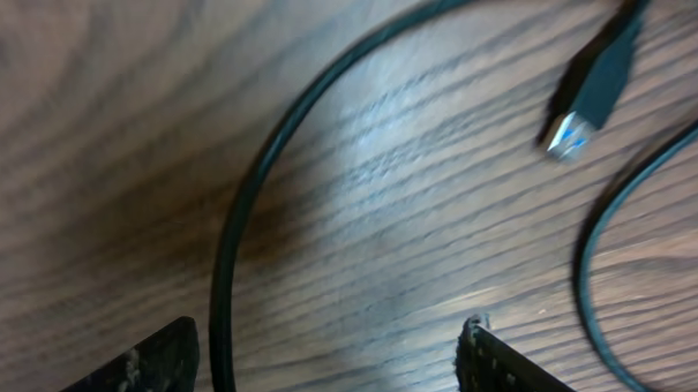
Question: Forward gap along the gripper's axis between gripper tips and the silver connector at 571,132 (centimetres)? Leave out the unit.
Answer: 4.6

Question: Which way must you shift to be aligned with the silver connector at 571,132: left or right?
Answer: right

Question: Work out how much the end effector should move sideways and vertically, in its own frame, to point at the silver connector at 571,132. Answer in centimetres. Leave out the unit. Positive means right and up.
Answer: (7.6, 4.2)

